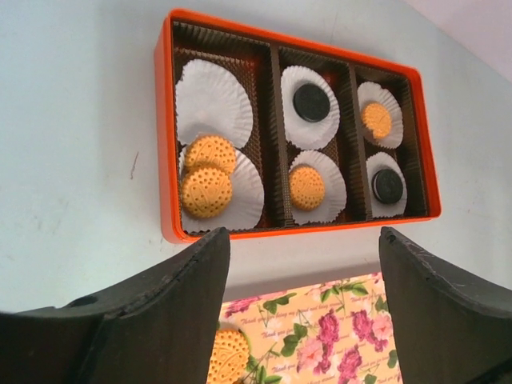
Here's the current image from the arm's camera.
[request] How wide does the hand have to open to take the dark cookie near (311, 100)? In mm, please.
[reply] 46 mm.
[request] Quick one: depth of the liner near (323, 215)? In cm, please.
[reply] 39.1 cm.
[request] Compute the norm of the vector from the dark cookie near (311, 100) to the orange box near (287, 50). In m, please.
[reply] 0.065 m.
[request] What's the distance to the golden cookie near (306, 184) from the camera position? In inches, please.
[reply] 15.1 in.
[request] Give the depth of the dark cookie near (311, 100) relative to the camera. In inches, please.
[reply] 15.9 in.
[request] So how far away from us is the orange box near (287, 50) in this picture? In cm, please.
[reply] 36.2 cm.
